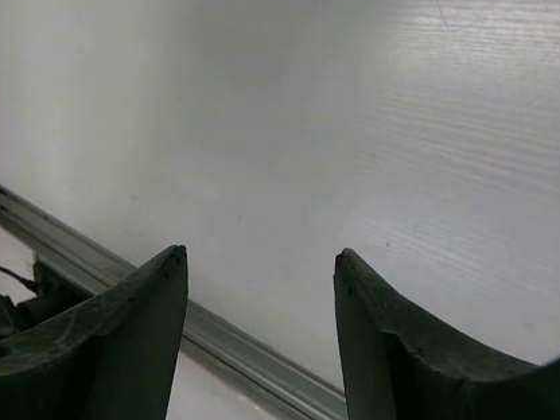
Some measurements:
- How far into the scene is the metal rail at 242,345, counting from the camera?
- 504 millimetres.
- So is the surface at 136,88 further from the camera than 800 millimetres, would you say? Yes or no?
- No.
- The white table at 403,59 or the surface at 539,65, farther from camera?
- The white table at 403,59.
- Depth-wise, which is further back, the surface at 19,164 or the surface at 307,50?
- The surface at 19,164.
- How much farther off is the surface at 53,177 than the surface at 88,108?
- 100 millimetres.
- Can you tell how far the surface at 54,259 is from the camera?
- 733 millimetres.
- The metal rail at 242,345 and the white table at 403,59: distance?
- 305 millimetres.
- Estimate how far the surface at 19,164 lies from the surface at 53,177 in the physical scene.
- 103 millimetres.
